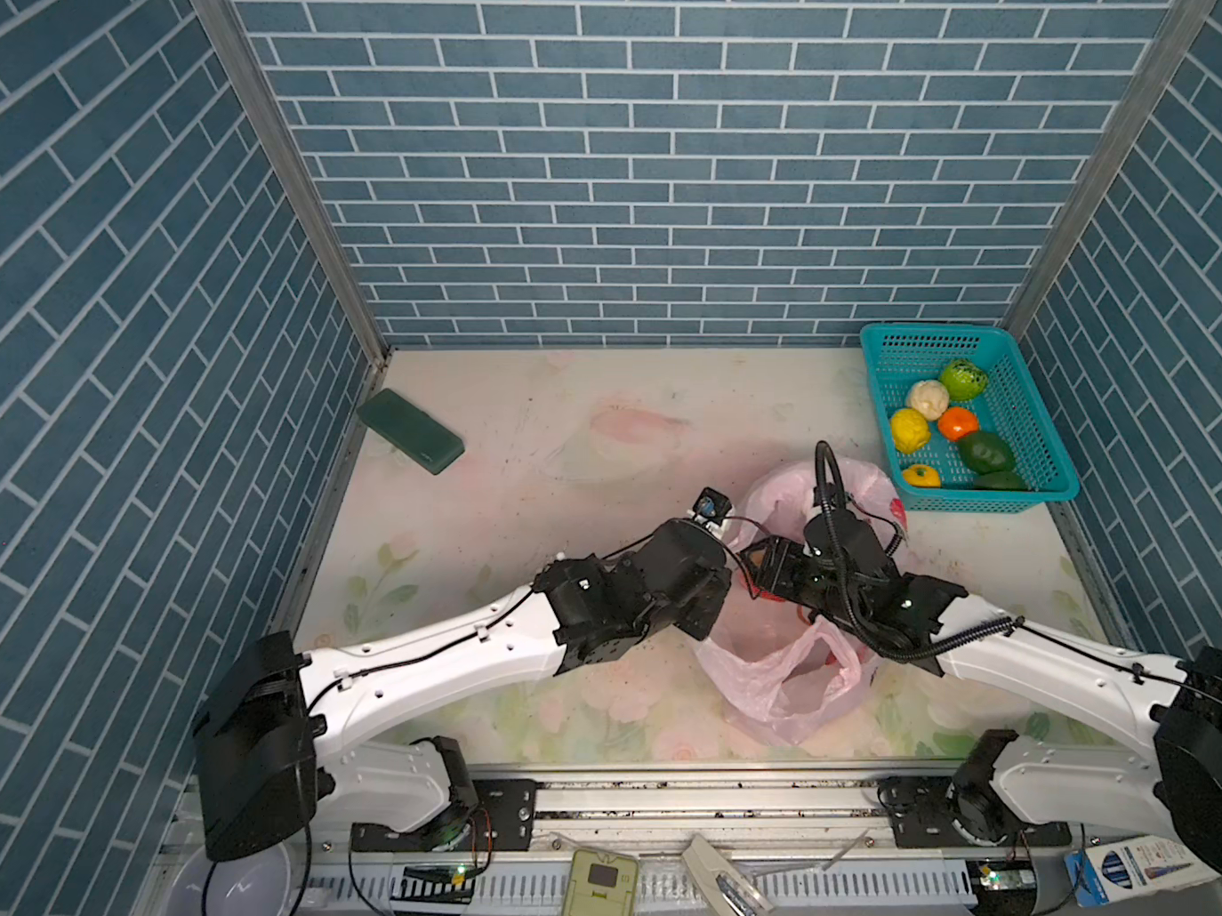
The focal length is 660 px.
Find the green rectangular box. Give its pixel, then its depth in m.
(405, 429), 1.121 m
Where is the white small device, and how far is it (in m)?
(727, 889), 0.692 m
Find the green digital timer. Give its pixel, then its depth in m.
(599, 894), 0.687 m
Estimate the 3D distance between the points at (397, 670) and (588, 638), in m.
0.14
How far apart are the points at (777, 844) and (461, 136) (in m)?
1.01
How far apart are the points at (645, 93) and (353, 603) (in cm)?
82.2
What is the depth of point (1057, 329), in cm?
112.1
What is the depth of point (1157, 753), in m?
0.43
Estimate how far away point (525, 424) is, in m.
1.13
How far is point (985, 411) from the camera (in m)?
1.14
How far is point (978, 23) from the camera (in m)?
0.84
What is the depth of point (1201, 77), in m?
0.82
